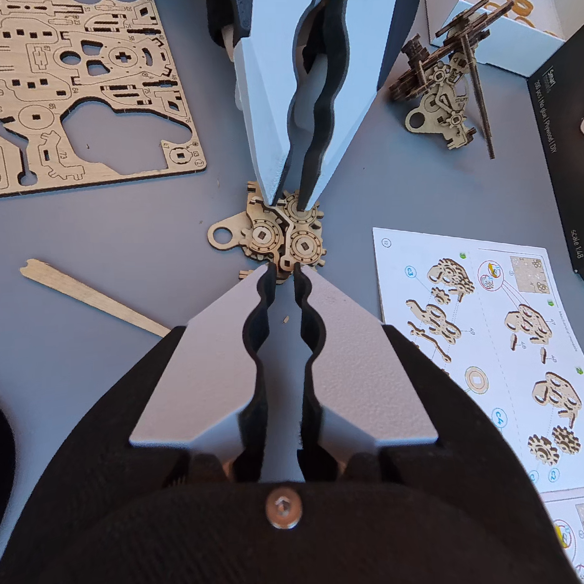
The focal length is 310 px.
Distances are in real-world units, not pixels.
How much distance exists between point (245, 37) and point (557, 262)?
0.251 meters

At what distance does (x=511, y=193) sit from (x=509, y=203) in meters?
0.011

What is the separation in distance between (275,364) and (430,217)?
0.145m

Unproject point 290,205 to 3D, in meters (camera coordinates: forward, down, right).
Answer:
(0.172, -0.048, -0.001)

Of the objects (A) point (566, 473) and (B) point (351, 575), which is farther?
(A) point (566, 473)

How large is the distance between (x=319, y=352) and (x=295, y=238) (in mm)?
92

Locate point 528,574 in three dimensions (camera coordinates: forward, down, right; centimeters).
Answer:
(4.6, 4.2, 3.5)

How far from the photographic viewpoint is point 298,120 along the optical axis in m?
0.183

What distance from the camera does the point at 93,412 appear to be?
6.9 centimetres

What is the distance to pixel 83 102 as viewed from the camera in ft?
0.553

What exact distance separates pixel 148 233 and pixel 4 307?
67 mm

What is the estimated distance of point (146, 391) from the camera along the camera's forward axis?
0.074m

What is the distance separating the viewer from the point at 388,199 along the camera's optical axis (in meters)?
0.205

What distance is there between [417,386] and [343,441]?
0.023 metres

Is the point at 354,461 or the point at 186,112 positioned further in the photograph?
the point at 186,112

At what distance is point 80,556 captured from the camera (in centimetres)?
4.5

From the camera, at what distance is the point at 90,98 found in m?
0.169

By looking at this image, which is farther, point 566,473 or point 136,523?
point 566,473

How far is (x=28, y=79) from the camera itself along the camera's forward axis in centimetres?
16.1

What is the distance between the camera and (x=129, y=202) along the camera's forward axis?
16.0 cm

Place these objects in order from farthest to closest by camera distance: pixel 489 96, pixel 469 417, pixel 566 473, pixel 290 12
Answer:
pixel 489 96
pixel 566 473
pixel 290 12
pixel 469 417

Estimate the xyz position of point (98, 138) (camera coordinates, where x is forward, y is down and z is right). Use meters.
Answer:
(0.165, -0.082, -0.104)

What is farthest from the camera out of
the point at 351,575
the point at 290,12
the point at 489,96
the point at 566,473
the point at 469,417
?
the point at 489,96
